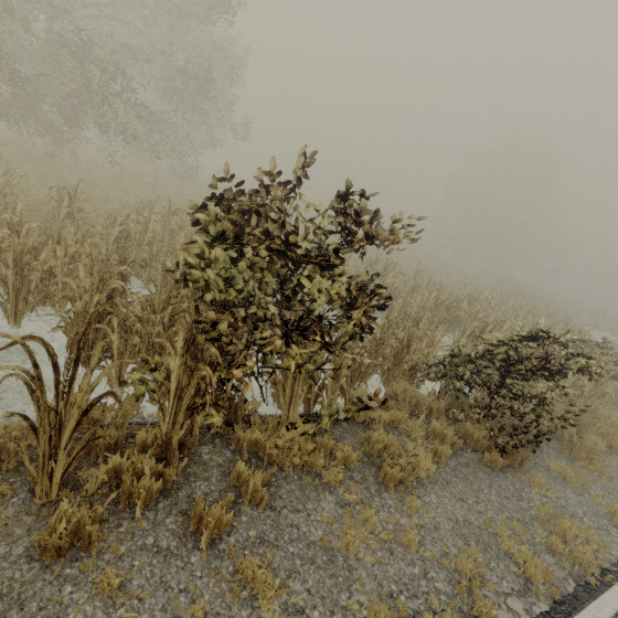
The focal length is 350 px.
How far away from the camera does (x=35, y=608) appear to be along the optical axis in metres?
2.53

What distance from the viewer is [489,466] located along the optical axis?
253 inches

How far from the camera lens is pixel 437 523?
4.74m

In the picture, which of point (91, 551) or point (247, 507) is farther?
point (247, 507)

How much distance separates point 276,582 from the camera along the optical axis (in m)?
3.15

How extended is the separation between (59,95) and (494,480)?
20.3m

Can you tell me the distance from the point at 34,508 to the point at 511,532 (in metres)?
5.80

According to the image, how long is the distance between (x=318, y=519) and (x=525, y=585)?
2.60 m

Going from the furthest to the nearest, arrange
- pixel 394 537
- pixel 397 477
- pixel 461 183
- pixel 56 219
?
pixel 461 183, pixel 56 219, pixel 397 477, pixel 394 537

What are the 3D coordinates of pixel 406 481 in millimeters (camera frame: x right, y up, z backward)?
(1390, -2471, -5182)

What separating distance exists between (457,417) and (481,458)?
0.77 meters

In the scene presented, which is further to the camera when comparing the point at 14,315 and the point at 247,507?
the point at 14,315

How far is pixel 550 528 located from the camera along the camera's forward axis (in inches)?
214

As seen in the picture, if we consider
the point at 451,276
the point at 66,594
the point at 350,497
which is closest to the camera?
the point at 66,594

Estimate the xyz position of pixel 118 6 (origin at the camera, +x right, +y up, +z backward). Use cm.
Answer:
(-930, 1479, -1656)

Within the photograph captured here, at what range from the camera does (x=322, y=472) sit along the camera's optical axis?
4.81 m

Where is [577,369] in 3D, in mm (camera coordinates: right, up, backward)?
(4738, -1053, -6492)

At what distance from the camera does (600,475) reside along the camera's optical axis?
25.1 feet

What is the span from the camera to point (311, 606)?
3258mm

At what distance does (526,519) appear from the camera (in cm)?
549

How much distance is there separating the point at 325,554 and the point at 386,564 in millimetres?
725

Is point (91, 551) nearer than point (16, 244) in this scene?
Yes

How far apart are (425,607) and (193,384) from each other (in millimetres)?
3251
